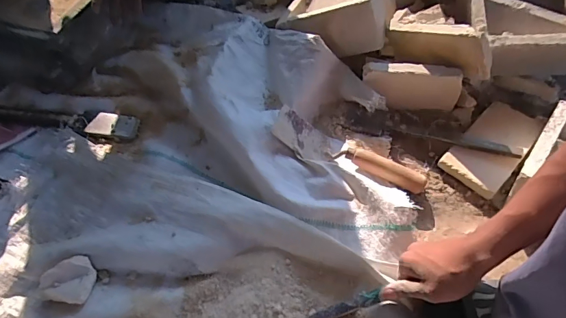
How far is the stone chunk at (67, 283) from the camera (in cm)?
53.0
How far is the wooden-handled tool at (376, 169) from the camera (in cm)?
63.6
